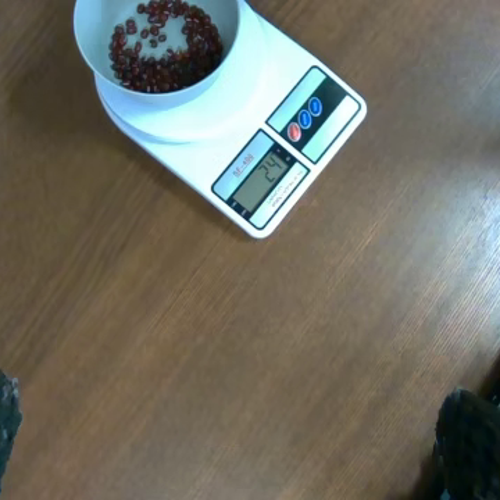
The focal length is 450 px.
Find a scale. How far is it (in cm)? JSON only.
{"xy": [249, 139], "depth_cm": 37.7}
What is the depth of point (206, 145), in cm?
37.4
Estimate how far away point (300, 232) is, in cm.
39.0
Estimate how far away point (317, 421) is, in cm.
37.1
